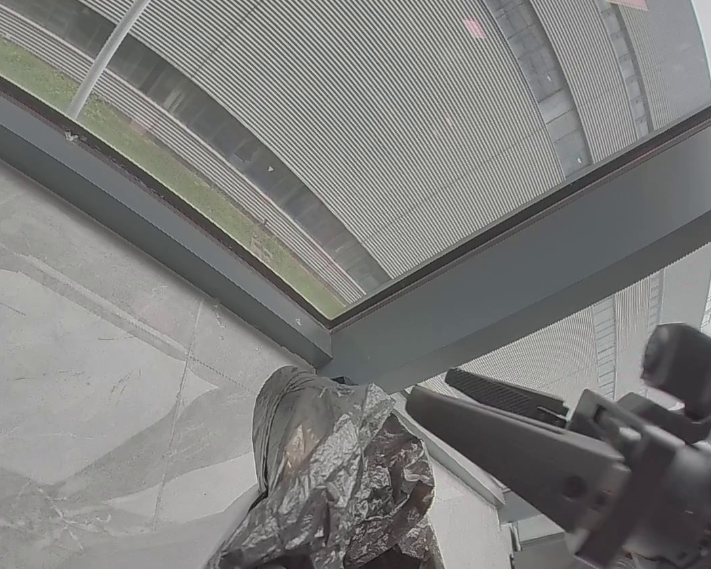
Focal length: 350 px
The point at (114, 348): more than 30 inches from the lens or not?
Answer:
No
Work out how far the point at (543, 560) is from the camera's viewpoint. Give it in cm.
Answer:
137.7 centimeters
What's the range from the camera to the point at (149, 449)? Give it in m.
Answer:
0.287 meters
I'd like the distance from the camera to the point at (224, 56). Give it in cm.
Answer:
39.8 centimeters
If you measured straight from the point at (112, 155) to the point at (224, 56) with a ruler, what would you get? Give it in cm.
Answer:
20.3 centimeters
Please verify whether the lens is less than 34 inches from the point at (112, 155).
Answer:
Yes
